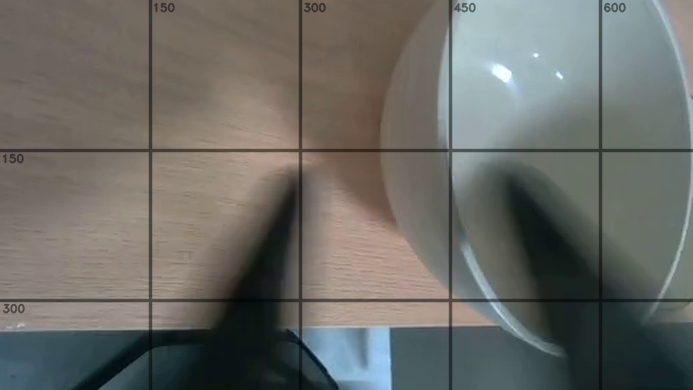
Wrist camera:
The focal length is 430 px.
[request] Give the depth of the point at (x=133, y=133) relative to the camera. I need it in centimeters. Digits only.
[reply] 12.3
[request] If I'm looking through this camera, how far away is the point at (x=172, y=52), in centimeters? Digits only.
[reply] 12.8
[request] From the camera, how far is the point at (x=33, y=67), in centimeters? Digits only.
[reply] 11.1
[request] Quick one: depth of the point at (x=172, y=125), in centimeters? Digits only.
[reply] 12.8
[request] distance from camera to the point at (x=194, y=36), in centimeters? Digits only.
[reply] 13.1
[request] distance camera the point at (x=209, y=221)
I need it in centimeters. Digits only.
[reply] 13.2
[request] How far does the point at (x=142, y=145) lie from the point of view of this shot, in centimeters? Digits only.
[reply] 12.4
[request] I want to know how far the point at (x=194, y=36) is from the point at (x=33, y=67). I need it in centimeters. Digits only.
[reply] 4.1
